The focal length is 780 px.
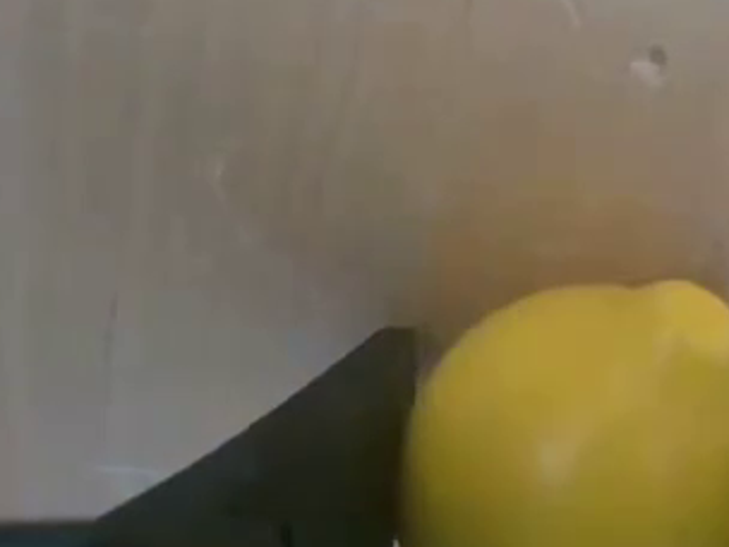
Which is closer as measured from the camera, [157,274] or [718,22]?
[718,22]

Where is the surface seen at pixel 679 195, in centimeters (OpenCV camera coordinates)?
(3.6, -0.9, 8.6)

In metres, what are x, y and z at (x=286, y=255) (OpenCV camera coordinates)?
(-0.009, -0.002, 0.093)

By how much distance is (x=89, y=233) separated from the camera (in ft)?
0.31

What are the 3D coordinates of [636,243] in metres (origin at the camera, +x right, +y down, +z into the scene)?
(0.032, -0.004, 0.089)

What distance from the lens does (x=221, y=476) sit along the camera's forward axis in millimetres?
73

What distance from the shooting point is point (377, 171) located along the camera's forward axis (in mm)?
87

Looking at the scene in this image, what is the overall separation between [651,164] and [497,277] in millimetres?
23

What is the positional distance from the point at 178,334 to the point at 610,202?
0.177 feet

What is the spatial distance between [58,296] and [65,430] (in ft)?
0.07

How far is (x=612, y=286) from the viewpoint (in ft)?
0.29

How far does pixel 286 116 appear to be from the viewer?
84 mm

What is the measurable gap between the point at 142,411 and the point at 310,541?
0.04 metres

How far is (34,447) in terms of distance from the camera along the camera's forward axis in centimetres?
11.1

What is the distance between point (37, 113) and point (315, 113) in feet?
0.09

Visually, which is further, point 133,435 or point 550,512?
point 133,435

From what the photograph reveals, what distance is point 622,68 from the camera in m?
0.08

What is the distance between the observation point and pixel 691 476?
0.258 ft

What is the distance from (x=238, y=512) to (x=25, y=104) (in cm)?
4.8

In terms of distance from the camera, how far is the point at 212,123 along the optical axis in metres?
0.09

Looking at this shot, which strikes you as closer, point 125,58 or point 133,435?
point 125,58
